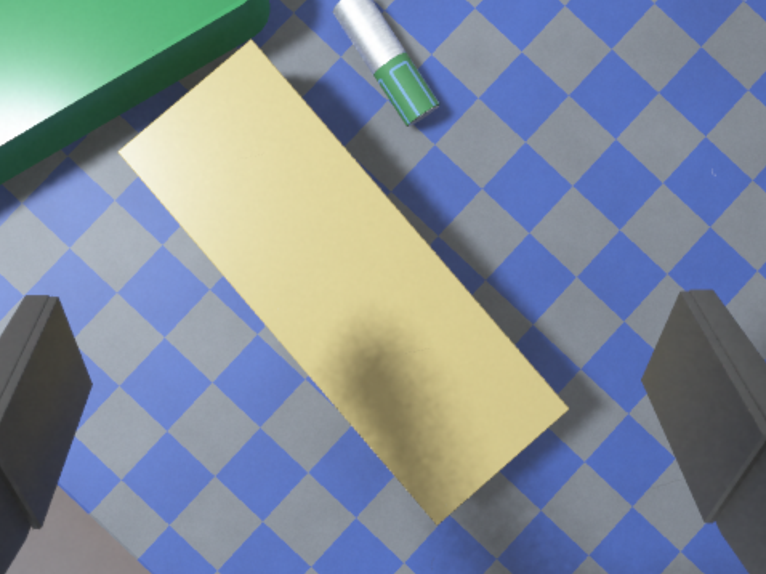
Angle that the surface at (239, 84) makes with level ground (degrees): 0 deg
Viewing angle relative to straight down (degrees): 6 deg
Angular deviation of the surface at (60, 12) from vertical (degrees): 90 deg
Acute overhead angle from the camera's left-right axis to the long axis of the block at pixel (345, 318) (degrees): 49 deg
